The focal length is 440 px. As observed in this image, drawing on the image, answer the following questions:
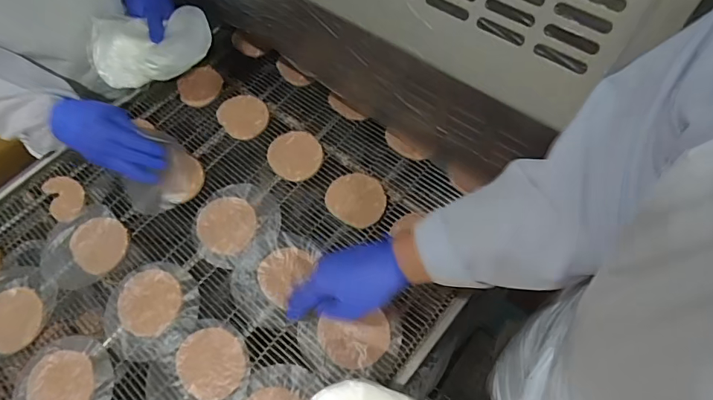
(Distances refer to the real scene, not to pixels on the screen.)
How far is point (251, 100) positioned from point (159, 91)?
166mm

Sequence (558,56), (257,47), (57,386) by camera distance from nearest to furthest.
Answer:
(558,56) < (57,386) < (257,47)

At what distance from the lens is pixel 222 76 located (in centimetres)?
74.8

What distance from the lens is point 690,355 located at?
6.98 inches

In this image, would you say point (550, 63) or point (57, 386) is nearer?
point (550, 63)

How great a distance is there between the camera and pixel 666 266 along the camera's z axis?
0.20m

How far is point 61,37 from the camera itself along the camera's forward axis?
0.68 meters

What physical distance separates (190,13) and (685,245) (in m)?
0.71

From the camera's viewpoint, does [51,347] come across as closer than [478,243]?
No

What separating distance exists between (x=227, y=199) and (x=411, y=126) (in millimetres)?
279

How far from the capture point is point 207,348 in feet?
1.75

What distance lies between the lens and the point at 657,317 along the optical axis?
19.5cm

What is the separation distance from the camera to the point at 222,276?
58.5cm

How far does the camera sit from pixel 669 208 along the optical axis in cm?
20.5

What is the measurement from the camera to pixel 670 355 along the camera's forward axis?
0.18 metres

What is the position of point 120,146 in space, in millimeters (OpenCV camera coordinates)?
(-312, -71, 583)

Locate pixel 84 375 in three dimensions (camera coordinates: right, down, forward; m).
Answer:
(-0.329, 0.213, 0.535)

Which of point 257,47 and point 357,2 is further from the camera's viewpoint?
point 257,47

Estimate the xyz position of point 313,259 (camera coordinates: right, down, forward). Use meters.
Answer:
(-0.056, 0.077, 0.576)

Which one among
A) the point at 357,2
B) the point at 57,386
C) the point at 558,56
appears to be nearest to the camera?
the point at 558,56

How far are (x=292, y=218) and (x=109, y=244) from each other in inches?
10.05

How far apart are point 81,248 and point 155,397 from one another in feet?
0.79

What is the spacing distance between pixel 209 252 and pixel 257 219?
0.08 meters
